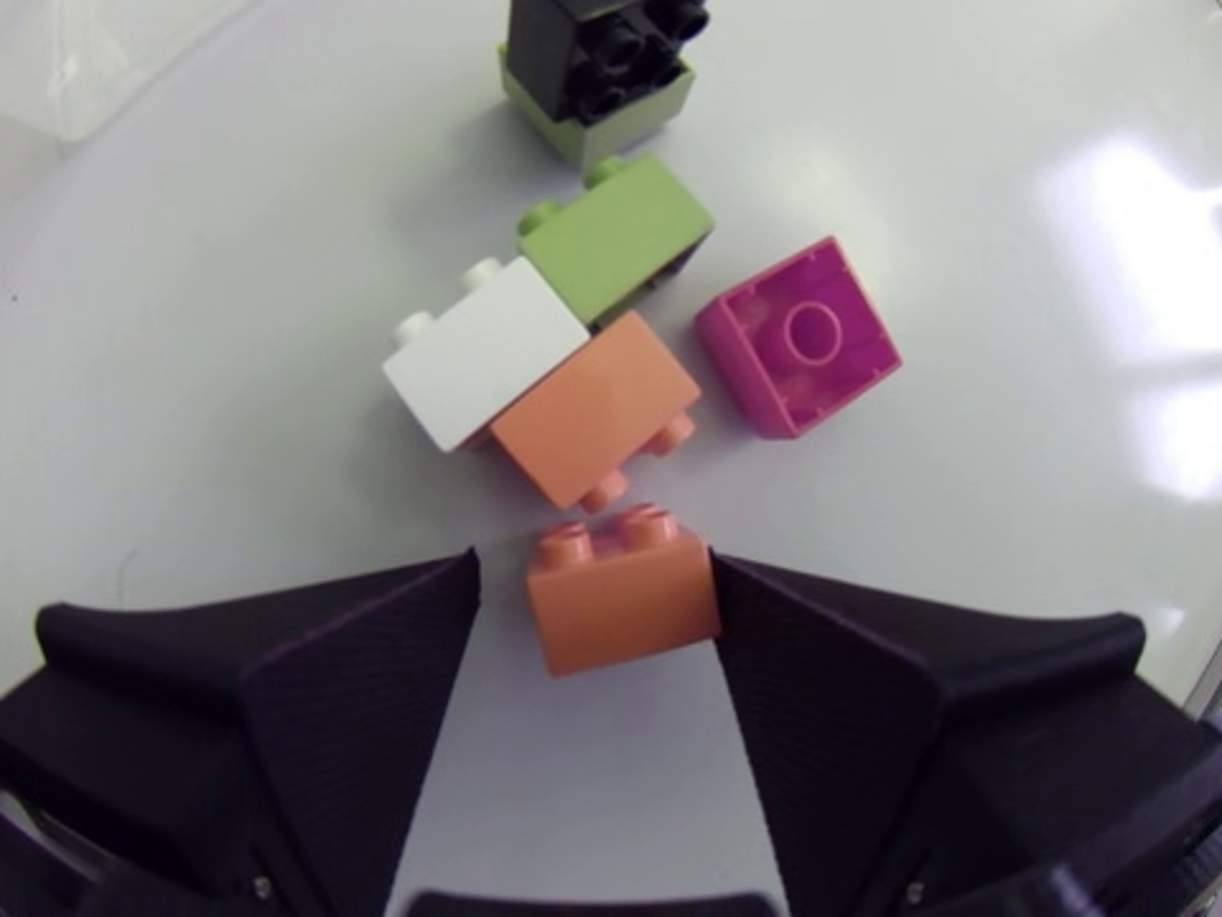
Checking: how far is the orange brick at (622,584) from my camera right now?
(1) 9.6 centimetres
(2) 73.9 centimetres
(3) 37.5 centimetres
(4) 19.0 centimetres
Answer: 1
So how far away from us is the green brick at (604,243) in this picture?
(1) 9.8 centimetres
(2) 5.0 centimetres
(3) 2.5 centimetres
Answer: 1
Determine the physical width of the orange brick at (622,584).
(1) 3.1 centimetres
(2) 1.8 centimetres
Answer: 1
Set the gripper width for the green brick at (604,243): how wide is it? Report lengths in cm.
Answer: 2.1 centimetres.
